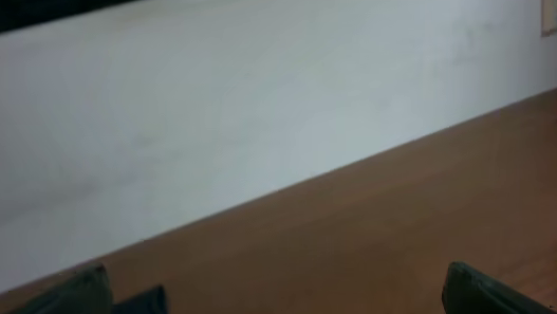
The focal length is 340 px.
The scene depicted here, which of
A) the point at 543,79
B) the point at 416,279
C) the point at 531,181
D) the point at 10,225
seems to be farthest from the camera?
the point at 543,79

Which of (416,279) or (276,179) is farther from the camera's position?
(276,179)

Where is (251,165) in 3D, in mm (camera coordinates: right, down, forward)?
(-51, 16, 643)

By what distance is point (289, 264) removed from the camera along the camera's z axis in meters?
0.45

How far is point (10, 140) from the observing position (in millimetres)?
528

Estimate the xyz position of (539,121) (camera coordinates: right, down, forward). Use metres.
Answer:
(0.509, -0.070, 0.661)

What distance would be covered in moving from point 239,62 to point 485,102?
55.2cm

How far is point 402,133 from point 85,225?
0.63m

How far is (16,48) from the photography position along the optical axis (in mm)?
506

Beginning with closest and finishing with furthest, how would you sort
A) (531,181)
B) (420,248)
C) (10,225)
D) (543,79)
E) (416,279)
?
(416,279) → (420,248) → (531,181) → (10,225) → (543,79)

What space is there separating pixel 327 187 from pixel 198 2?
1.254ft

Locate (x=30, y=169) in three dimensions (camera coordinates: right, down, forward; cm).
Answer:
(-39.7, 2.0, 54.5)

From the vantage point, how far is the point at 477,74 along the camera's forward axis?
730mm

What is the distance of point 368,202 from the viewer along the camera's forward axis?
0.55m

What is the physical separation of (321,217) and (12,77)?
514 mm

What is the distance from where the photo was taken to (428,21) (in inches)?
26.33

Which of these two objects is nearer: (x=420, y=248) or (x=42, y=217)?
(x=420, y=248)

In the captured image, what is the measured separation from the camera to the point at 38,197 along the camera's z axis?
0.56 metres

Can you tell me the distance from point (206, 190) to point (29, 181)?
28.3cm

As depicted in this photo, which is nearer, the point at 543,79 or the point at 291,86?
the point at 291,86

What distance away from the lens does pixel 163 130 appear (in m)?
0.59

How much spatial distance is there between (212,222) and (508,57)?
2.349 ft

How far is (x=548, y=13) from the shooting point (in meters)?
0.73
